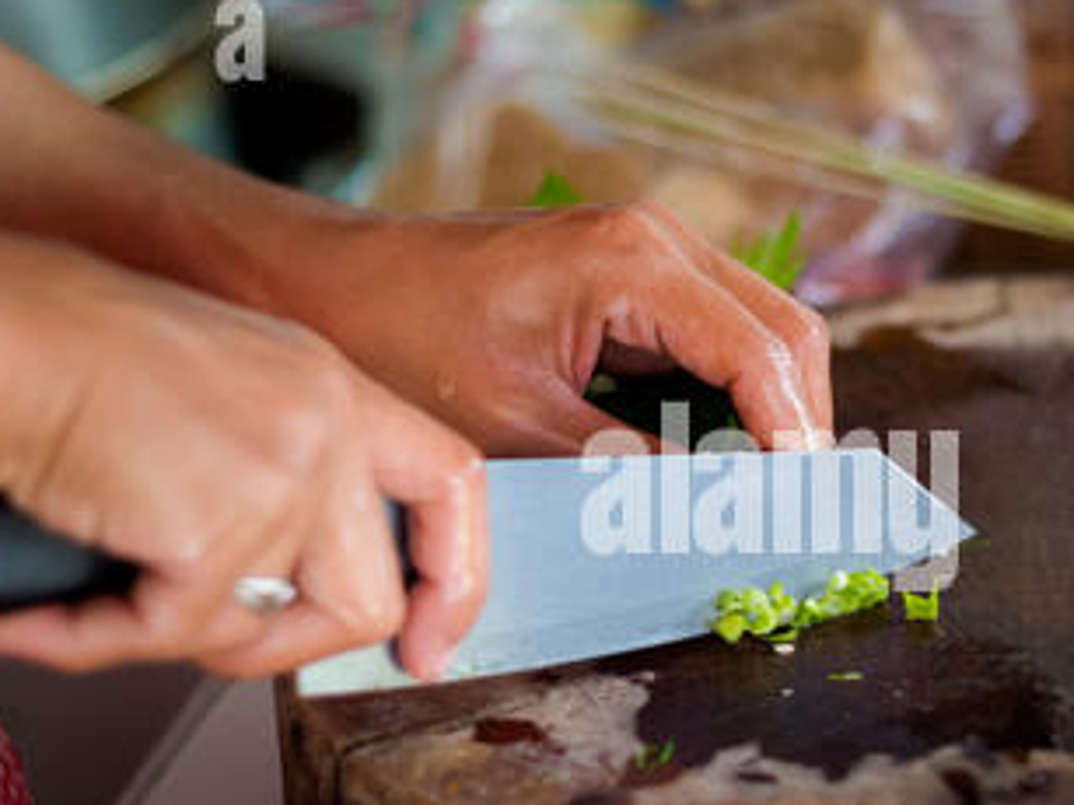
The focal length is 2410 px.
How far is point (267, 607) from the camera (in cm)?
50.5
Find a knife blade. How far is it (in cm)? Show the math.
Pixel: (662, 554)
Opposite edges: (299, 673), (928, 491)
Span in the image = √((928 − 299)² + (673 − 491)²) = 655 px
Actual span ≈ 15.3 cm
Depth = focal length × actual span / span in the image = 2410 × 15.3 / 655 = 56.3 cm
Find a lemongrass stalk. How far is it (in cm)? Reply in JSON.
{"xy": [900, 173], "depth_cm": 97.4}
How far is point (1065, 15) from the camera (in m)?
1.071
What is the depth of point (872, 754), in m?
0.529
